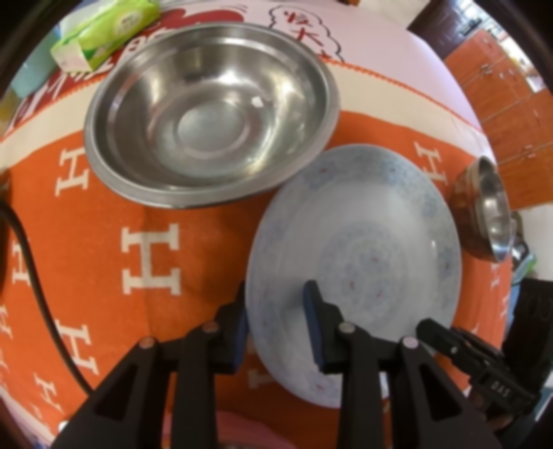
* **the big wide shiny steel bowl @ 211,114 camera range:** 13.6 cm.
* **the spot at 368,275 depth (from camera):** 13.8 cm.
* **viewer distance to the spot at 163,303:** 11.8 cm.
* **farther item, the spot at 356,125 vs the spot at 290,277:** The spot at 356,125.
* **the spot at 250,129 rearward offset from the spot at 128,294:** 2.7 cm.
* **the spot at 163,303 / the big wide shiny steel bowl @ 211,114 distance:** 13.7 cm.
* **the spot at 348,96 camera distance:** 16.4 cm.
